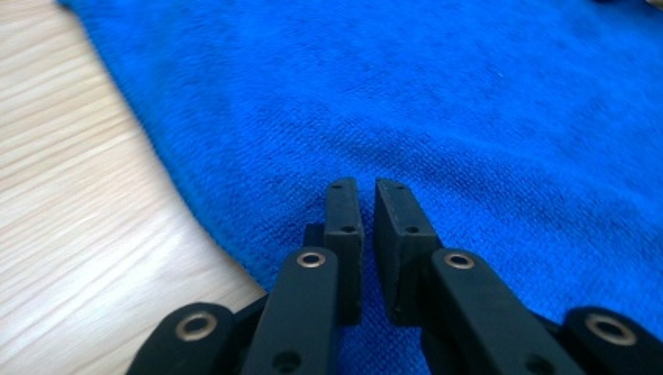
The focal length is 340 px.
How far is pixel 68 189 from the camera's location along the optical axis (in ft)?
0.431

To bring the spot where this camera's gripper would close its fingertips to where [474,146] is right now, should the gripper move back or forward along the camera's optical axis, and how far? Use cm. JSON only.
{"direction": "forward", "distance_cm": 2.4}

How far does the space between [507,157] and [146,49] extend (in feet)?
0.555

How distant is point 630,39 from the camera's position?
0.659 feet

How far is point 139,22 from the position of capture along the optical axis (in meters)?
0.168

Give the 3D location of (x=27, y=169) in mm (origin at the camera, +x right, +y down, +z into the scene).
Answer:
(-120, -7, 133)

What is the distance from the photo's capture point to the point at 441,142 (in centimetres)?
13.3

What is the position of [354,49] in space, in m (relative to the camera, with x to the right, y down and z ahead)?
(0.011, -0.069, 0.169)

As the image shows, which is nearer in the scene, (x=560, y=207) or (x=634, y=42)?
(x=560, y=207)

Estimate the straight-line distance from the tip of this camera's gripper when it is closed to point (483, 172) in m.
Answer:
0.051

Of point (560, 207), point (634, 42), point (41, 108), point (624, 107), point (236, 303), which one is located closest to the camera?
point (236, 303)

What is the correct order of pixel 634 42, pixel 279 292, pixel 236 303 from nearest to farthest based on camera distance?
1. pixel 279 292
2. pixel 236 303
3. pixel 634 42

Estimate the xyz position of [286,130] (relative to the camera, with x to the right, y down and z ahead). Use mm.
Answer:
(-18, -23, 134)

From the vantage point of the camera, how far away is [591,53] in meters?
0.191

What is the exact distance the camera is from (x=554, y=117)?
16.5 cm

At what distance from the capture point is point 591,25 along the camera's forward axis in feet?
0.668

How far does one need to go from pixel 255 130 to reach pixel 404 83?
7.7 centimetres

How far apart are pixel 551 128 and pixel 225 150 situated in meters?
0.149

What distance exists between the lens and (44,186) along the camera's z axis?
131mm

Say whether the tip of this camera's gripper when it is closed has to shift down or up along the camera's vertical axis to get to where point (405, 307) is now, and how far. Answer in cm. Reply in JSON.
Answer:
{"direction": "down", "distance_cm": 2.1}

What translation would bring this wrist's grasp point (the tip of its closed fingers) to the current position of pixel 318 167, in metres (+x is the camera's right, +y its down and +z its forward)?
(-0.015, -0.015, 0.012)

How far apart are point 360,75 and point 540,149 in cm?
8.8

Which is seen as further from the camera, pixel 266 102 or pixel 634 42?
pixel 634 42

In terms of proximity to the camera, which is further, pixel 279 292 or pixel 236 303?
pixel 236 303

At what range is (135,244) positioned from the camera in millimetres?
126

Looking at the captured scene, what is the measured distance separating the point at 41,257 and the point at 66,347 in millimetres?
34
